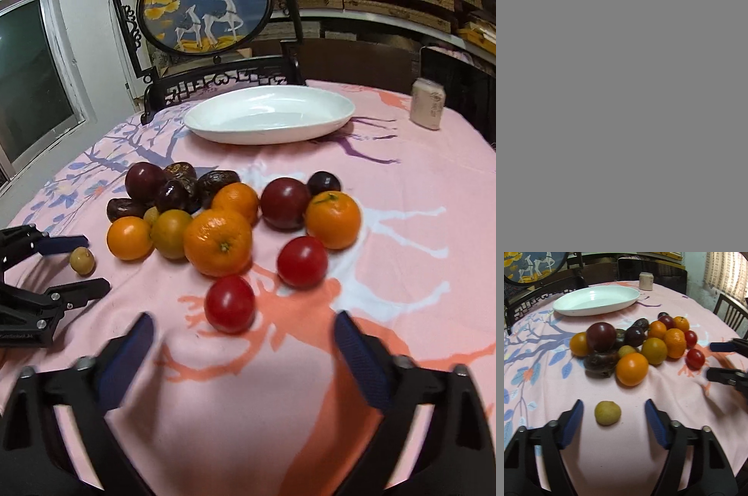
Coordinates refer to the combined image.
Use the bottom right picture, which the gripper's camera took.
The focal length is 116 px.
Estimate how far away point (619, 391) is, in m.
0.135
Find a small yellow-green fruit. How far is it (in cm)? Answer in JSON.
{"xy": [607, 412], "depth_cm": 10.3}
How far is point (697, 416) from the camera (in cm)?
10.4
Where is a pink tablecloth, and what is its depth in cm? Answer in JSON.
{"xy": [538, 402], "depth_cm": 12.6}
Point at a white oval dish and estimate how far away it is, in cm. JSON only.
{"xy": [594, 301], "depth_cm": 31.5}
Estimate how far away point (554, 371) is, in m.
0.155
